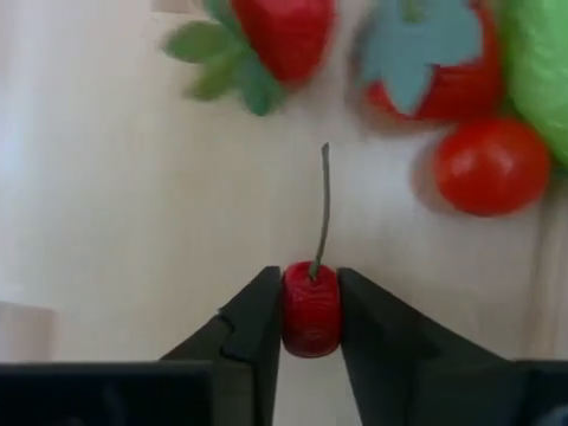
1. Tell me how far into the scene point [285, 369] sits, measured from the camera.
0.114 m or so.
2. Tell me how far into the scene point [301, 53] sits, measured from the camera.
0.093 m or so.
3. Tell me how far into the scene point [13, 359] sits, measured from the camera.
0.119 m or so.
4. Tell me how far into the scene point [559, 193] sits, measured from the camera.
0.109 m or so.
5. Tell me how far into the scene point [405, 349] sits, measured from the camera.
0.063 m or so.
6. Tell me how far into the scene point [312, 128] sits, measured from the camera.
0.113 m or so.
